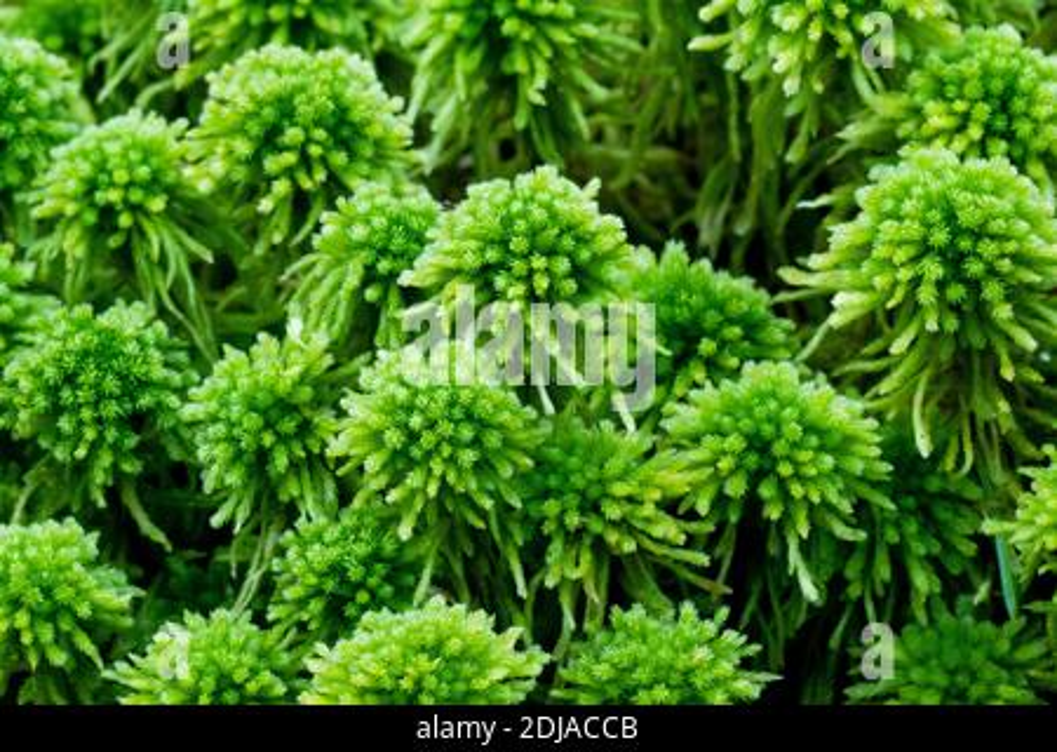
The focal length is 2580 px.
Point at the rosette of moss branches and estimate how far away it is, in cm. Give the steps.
Pixel: (781, 482)
Edges: (759, 365), (797, 626)
Span in pixels = √((797 - 759)² + (626 - 365)²) = 264 px
Physical span ≈ 2.0 cm
Depth = focal length · physical span / span in pixels = 2580 · 2.0 / 264 = 19.5 cm
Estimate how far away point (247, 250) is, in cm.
21.8
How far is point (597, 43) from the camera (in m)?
0.218
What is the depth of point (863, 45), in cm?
20.9
